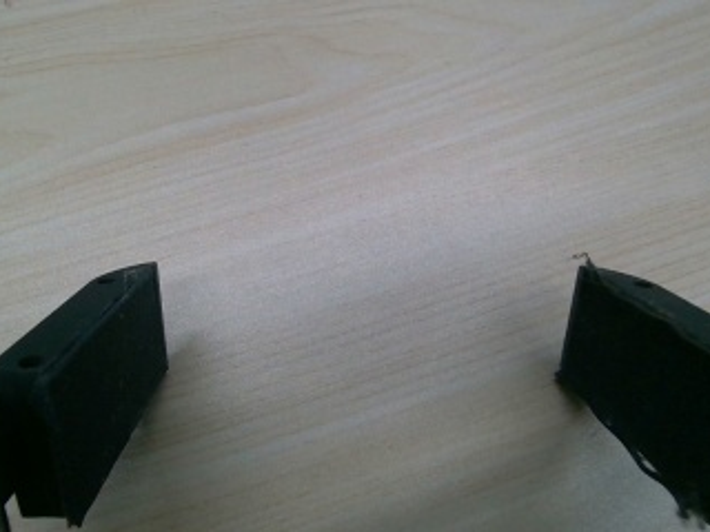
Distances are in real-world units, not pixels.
the point at column 564, row 482 to the point at column 513, row 167 straight line	7.6 centimeters
viewer distance to the point at column 16, row 309	10.7 centimeters
range to the point at column 544, row 342	10.8 centimeters
the point at column 564, row 482 distance from lens	9.5 centimeters
